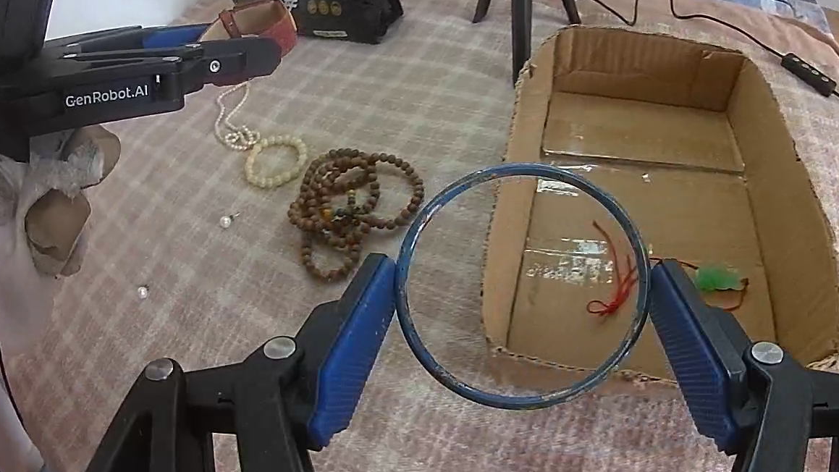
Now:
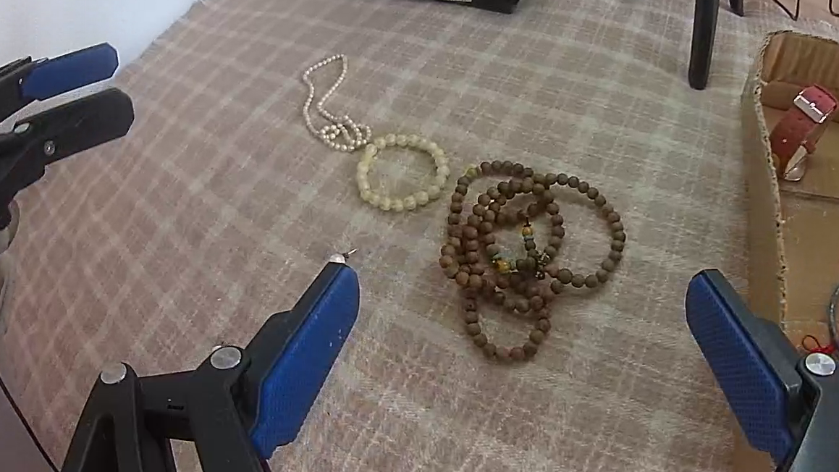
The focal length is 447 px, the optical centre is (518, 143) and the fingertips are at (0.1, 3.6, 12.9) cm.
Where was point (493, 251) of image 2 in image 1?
[326, 207]
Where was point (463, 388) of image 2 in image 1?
[297, 302]
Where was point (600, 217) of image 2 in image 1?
[409, 183]
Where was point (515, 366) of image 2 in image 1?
[332, 285]
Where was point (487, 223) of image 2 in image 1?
[324, 188]
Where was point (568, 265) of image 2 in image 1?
[378, 215]
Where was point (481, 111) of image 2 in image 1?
[338, 116]
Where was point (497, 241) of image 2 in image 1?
[332, 201]
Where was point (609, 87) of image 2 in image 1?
[439, 92]
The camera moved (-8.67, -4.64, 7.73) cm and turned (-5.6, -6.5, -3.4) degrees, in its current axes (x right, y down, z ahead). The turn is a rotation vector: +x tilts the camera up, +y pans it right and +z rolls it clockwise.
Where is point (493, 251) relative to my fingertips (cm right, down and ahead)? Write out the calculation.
Match in image 1: (326, 207)
Lens distortion: too large to triangulate
Depth by eye ≈ 22.1 cm
Right of the camera ≈ -1.2 cm
Down from the camera ≈ 5.5 cm
Offset = (right, down, depth) − fingertips = (-1.2, 5.5, 22.1) − (0.1, 3.6, 12.9) = (-1.3, 1.9, 9.2) cm
Would the fingertips close on that exact spot? no
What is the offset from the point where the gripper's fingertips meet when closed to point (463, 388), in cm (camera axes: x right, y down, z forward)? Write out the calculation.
Match in image 1: (297, 302)
Lens distortion: noticeable, but triangulation still works here
Corrected for the turn = (297, 302) rotated by (5.6, 6.5, 3.4) degrees = (355, 237)
Disparity in y = 237 − 388 = -151 px
Pixels from centre = 237 − 143 = 94 px
Depth = (focal length × move down − pixels from centre × move ahead) ÷ disparity = (447 × (-4.64) − 94 × 7.73) ÷ (-151) = (-2074.08 − 726.62) ÷ (-151) = -2800.7 ÷ (-151) = 18.5 cm
Right of the camera ≈ -2.5 cm
Down from the camera ≈ 11.4 cm
Offset = (right, down, depth) − fingertips = (-2.5, 11.4, 18.5) − (0.1, 3.6, 12.9) = (-2.6, 7.8, 5.6) cm
Would the fingertips close on that exact spot? no
